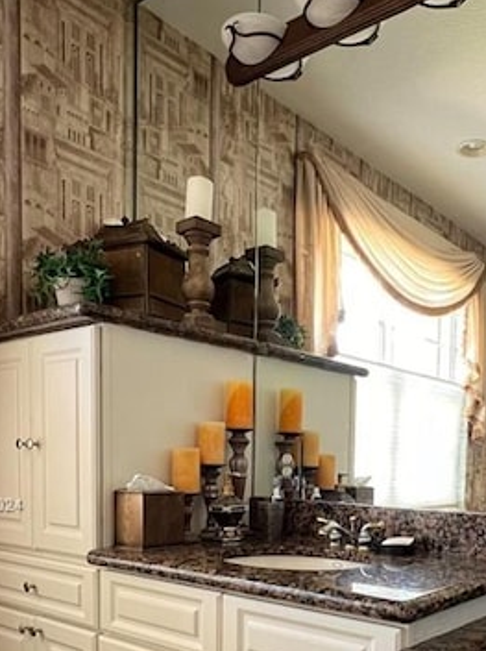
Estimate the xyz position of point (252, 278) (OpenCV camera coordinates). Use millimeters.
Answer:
(52, -130, 2246)

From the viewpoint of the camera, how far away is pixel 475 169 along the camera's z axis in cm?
171

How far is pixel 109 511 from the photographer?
1.76m

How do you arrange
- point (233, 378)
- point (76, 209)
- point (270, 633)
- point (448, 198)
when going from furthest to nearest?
point (76, 209) → point (233, 378) → point (448, 198) → point (270, 633)

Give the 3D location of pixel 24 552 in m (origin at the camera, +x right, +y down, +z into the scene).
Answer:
(-0.65, 0.70, 1.91)

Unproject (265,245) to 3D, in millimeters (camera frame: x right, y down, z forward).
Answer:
(97, -237, 2250)

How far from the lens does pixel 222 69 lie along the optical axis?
2.60 metres

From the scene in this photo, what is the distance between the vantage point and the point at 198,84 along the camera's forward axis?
8.74 feet

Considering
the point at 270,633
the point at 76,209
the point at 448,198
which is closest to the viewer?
the point at 270,633

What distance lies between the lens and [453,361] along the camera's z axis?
164 centimetres

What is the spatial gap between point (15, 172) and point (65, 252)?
0.37m

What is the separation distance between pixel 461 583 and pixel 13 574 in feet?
4.69

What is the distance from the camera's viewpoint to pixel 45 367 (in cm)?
195

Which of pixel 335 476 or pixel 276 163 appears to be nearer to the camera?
pixel 335 476

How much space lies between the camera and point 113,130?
2.61m

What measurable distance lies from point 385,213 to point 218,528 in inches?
41.7

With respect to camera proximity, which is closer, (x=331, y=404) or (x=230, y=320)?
(x=331, y=404)

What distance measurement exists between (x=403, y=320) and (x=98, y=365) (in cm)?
85

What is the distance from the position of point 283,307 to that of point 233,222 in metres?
0.42

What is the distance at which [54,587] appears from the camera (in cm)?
177

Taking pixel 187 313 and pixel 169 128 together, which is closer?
pixel 187 313

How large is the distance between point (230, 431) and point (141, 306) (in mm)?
464

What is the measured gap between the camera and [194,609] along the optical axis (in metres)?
1.33
